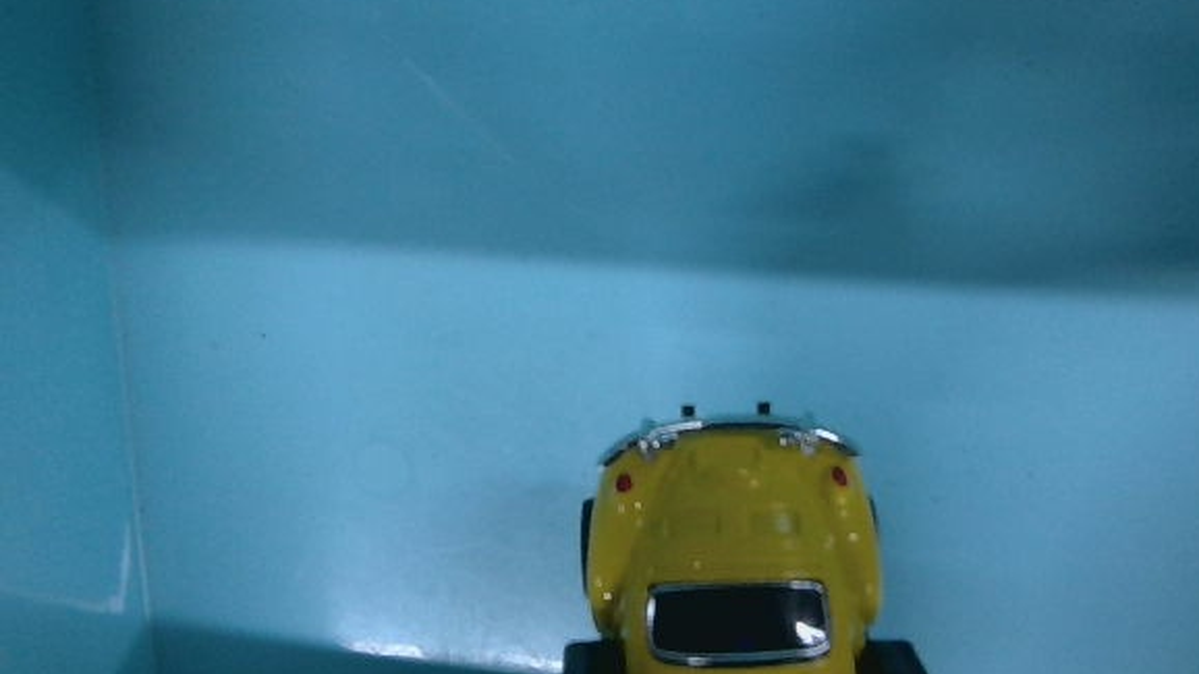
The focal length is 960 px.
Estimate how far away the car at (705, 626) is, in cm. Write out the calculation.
Physical size ≈ 4.2 cm
Edges: (596, 626), (870, 626)
Apparent size = 870 - 596 = 274 px
Depth = focal length · physical size / apparent size = 960 · 4.2 / 274 = 14.7 cm
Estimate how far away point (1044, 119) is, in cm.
17.9
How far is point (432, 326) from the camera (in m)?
0.207
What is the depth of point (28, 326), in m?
0.194
